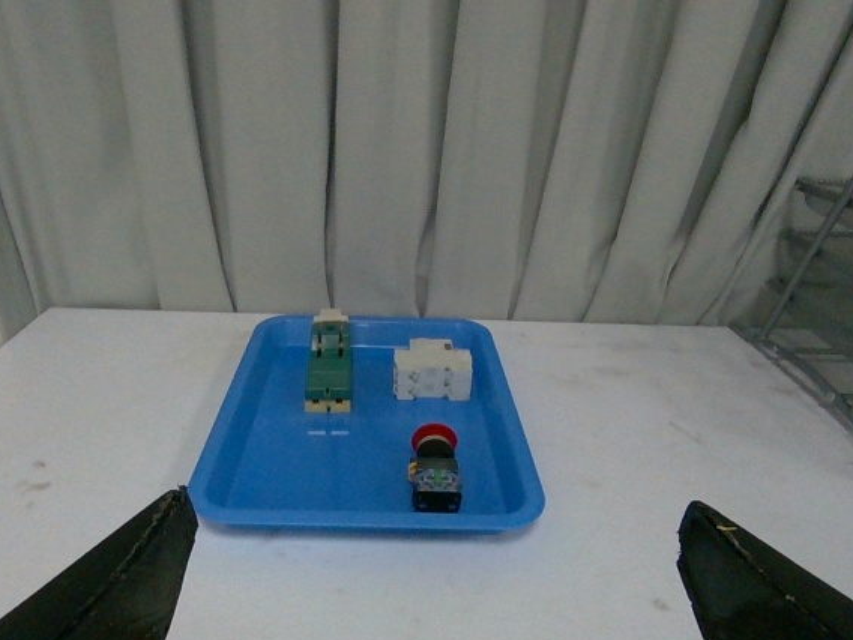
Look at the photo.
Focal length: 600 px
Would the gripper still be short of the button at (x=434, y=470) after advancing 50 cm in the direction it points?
no
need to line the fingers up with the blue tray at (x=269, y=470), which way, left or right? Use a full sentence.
With respect to the fingers, the blue tray at (x=269, y=470) is located on the left.
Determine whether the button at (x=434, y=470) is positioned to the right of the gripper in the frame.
yes
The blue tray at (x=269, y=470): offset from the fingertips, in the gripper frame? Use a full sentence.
Measured from the fingertips in the gripper's own frame, the blue tray at (x=269, y=470) lies 9.6 cm left, 25.8 cm down and 31.9 cm forward.
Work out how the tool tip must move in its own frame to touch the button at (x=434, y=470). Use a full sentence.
In the gripper's frame, the offset from the fingertips to the button at (x=434, y=470) is 3.9 cm right, 22.9 cm down and 28.3 cm forward.
